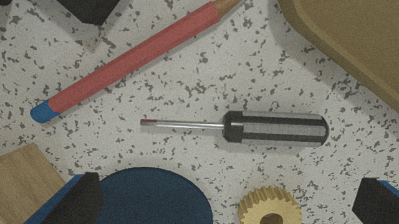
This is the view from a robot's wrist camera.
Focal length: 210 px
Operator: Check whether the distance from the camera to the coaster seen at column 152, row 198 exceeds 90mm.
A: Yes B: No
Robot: A: Yes
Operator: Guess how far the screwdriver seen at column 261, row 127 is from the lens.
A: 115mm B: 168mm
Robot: A: 115mm
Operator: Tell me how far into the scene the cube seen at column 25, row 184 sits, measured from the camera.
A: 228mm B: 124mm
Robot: B: 124mm
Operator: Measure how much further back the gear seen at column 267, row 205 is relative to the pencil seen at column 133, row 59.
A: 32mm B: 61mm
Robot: A: 32mm
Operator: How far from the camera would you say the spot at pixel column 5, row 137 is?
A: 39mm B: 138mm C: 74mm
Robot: B: 138mm
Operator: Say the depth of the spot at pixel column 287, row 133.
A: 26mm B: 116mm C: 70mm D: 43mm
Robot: B: 116mm
